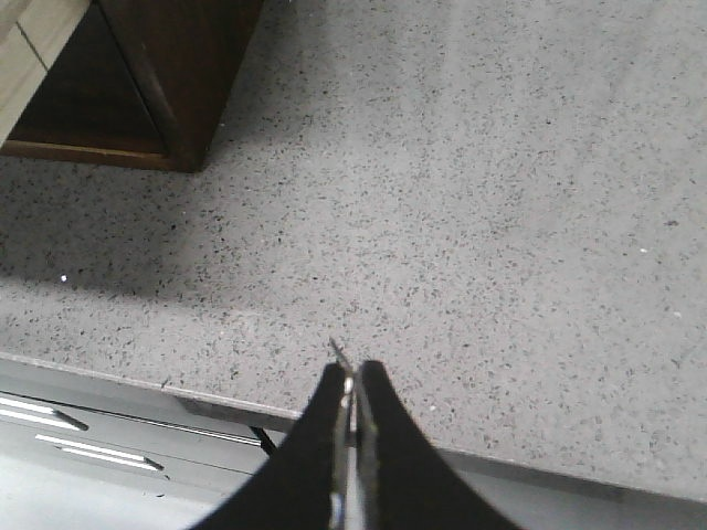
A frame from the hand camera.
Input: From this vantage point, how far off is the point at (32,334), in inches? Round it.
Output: Roughly 11 inches.
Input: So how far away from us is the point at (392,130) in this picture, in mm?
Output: Roughly 350 millimetres.
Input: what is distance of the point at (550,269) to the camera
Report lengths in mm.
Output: Roughly 293 millimetres.
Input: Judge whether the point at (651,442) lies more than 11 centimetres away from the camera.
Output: Yes.
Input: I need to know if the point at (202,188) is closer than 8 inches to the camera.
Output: No.
